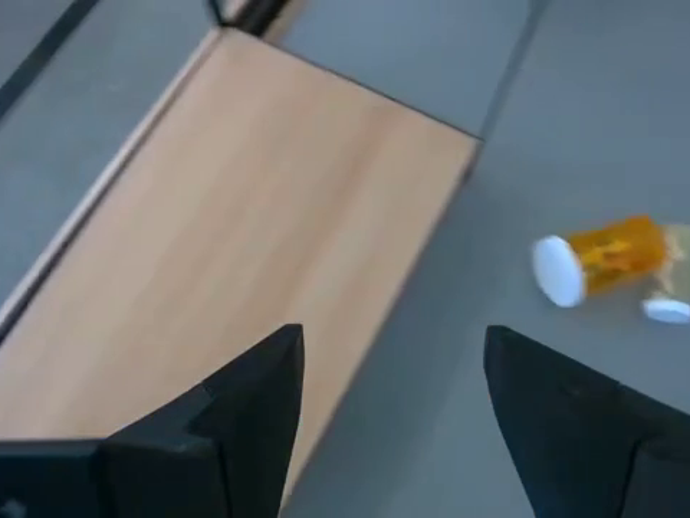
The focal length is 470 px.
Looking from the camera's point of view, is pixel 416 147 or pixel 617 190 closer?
pixel 416 147

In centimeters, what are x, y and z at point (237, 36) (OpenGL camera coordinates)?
(-7.6, 15.7, -33.0)

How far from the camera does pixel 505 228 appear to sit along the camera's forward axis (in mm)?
326

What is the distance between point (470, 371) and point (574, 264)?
94 mm

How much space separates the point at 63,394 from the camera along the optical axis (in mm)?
275

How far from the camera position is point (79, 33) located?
1.412 m

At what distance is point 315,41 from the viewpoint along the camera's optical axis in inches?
14.81

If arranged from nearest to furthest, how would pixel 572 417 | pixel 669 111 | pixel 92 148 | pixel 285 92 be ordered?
pixel 572 417 → pixel 285 92 → pixel 669 111 → pixel 92 148

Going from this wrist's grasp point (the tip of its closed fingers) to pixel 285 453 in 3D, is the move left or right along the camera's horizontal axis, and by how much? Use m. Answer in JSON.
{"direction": "left", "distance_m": 0.024}

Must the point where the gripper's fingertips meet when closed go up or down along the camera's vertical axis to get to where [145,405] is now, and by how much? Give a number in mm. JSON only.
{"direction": "down", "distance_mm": 65}

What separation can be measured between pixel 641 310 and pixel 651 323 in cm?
1.0

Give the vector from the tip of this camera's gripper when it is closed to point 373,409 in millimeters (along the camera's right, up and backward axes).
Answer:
(6, -78, -193)

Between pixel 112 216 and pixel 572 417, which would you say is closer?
pixel 572 417

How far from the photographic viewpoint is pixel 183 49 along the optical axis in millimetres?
1372

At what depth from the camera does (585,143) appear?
33.8cm

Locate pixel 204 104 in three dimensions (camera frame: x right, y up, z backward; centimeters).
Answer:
(-9.5, 10.5, -31.8)

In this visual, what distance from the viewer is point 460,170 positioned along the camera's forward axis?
29.3 centimetres

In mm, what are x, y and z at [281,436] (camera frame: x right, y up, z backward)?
(-12, -33, -85)

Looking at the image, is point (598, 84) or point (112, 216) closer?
point (112, 216)

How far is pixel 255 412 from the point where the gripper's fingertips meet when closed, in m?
0.046

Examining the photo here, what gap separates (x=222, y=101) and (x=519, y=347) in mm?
285

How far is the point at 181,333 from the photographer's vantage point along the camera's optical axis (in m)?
0.279

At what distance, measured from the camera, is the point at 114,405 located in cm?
27.1

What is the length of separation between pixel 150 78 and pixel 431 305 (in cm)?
133.3

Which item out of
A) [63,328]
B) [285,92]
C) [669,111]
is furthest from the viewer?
[669,111]

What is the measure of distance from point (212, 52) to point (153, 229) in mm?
133

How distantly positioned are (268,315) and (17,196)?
4.409ft
